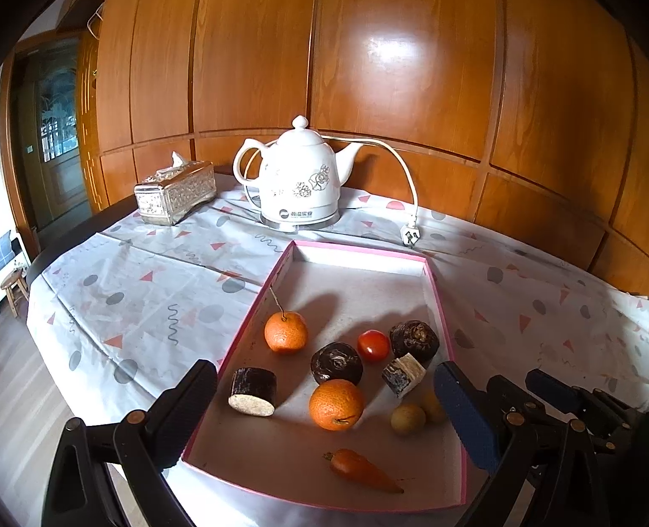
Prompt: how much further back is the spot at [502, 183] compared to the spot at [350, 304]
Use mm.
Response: 143 mm.

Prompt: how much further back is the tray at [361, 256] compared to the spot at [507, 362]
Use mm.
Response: 120 mm.

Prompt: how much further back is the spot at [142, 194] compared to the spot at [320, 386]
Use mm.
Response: 275 mm.

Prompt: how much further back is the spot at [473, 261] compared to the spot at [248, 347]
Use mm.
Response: 178 mm.

